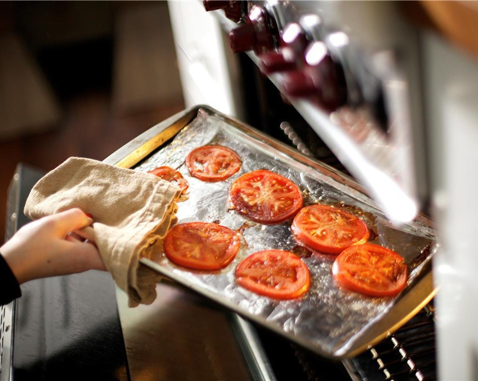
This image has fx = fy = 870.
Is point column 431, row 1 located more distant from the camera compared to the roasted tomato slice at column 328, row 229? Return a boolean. False
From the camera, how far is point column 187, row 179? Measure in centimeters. 91cm
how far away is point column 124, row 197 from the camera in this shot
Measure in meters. 0.83m
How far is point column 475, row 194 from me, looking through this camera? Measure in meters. 0.52m
